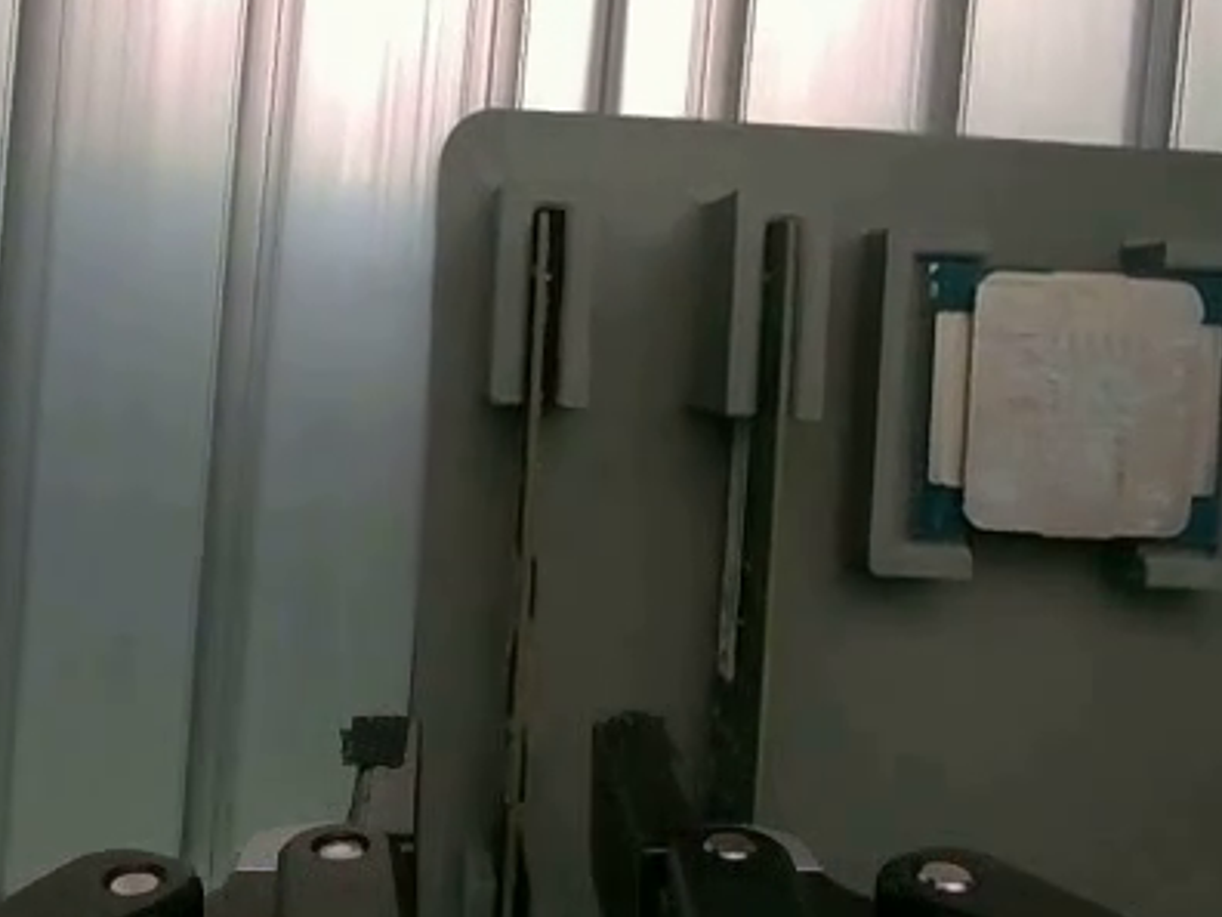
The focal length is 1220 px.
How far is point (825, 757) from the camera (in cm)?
20.9
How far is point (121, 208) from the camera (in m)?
0.21
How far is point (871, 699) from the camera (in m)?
0.21
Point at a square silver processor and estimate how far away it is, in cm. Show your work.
Position in the image: (1090, 390)
Edges: (1084, 539), (1099, 277)
Size in pixels = √((1099 - 1084)² + (539 - 277)²) = 262 px
True size ≈ 4.3 cm
Depth = focal length × true size / size in pixels = 1220 × 4.3 / 262 = 20.0 cm
